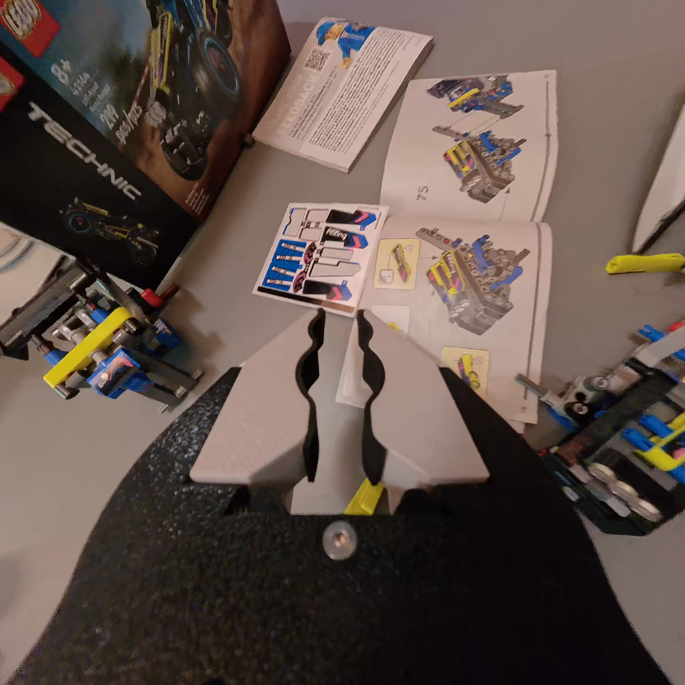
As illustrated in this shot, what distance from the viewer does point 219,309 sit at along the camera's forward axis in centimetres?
22.0

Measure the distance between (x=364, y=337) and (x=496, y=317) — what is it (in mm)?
87

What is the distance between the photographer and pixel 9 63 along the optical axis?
12.6 centimetres

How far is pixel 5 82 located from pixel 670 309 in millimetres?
344

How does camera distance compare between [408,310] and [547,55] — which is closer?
[408,310]

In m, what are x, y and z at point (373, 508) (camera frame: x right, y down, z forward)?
(0.017, 0.091, 0.158)

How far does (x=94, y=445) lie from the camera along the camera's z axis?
214mm

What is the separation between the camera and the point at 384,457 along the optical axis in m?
0.070

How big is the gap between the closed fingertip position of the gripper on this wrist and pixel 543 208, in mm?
145

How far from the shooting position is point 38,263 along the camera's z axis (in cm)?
27.0

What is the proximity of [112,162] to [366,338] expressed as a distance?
0.189 m

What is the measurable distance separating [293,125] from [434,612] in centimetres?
30.9

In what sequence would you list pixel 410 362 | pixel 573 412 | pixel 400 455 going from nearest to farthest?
pixel 400 455 → pixel 410 362 → pixel 573 412

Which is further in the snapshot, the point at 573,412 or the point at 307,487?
the point at 307,487

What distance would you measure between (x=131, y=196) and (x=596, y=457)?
0.289 m

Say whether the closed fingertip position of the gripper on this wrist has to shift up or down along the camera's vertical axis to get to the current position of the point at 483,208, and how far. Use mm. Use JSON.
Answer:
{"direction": "up", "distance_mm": 73}

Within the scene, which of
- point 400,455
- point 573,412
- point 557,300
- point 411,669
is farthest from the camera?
point 557,300

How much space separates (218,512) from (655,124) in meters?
0.310

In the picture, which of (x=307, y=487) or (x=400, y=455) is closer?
(x=400, y=455)

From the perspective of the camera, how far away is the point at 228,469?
0.065m

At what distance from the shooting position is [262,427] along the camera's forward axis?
75 millimetres

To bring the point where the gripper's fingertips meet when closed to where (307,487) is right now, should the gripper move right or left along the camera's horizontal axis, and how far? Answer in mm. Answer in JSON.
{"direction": "left", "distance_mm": 21}

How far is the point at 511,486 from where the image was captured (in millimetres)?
62

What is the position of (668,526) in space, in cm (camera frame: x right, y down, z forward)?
(15.3, 8.6, 13.5)

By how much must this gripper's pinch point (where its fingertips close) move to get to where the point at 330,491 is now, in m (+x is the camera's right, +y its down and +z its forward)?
(-0.007, 0.104, 0.019)

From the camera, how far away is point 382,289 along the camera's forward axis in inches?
7.19

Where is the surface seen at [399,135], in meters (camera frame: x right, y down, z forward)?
(0.041, -0.148, 0.206)
